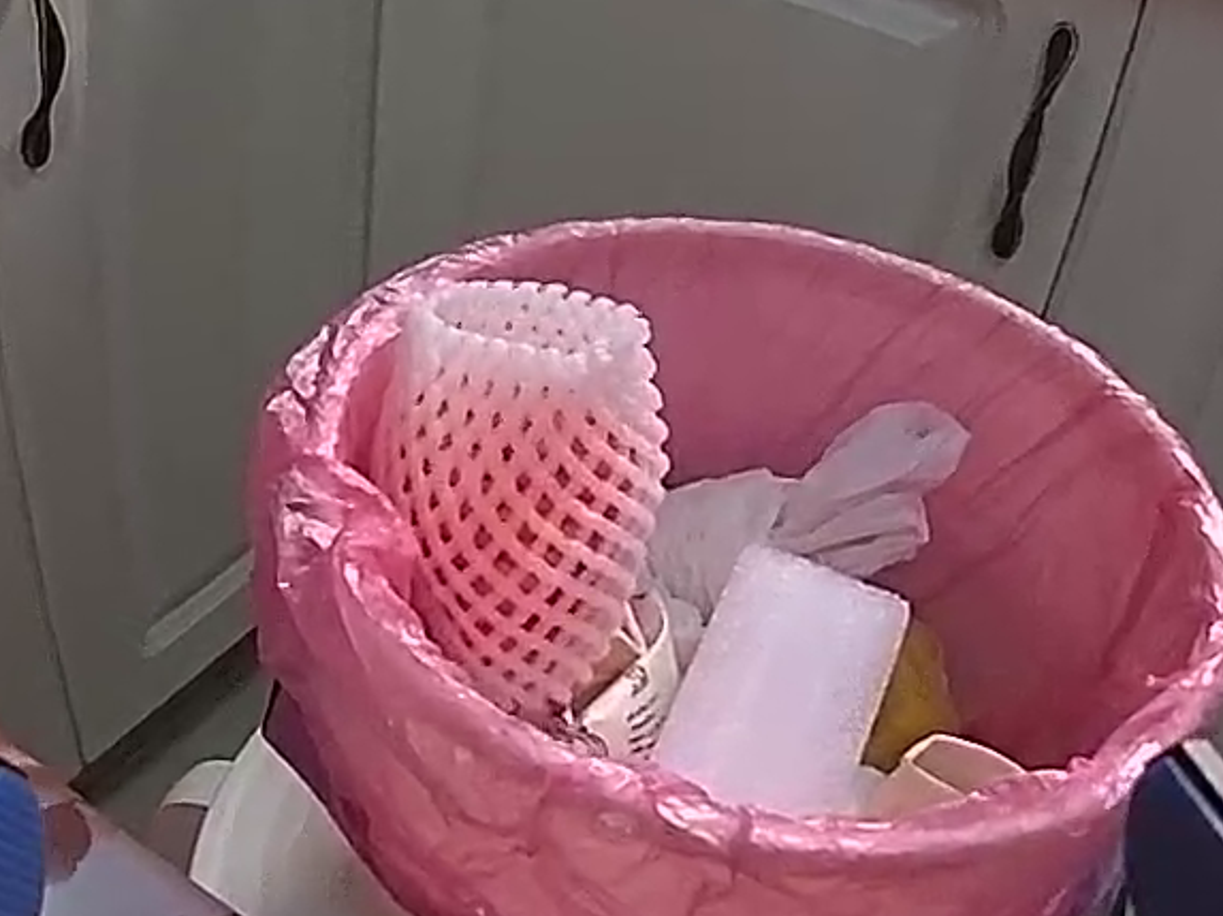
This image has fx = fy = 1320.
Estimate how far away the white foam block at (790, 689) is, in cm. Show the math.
Physical span ≈ 5.1 cm
Edges: (697, 654), (872, 721)
Apparent span = √((872 − 697)² + (721 − 654)²) = 187 px
Depth = focal length × physical span ÷ apparent span = 1320 × 5.1 ÷ 187 = 36.0 cm
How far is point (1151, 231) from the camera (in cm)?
61.5
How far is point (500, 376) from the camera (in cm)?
32.6
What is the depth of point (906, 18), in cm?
63.4
